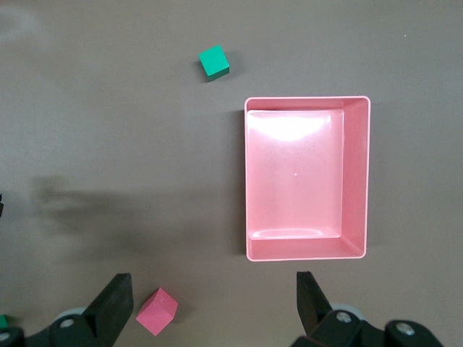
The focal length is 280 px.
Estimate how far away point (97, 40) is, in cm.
60.9
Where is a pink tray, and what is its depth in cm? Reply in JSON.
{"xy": [355, 173], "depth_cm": 59.3}
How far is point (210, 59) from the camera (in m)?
0.57
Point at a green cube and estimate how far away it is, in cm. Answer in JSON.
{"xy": [214, 62], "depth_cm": 57.0}
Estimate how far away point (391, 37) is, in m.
0.61
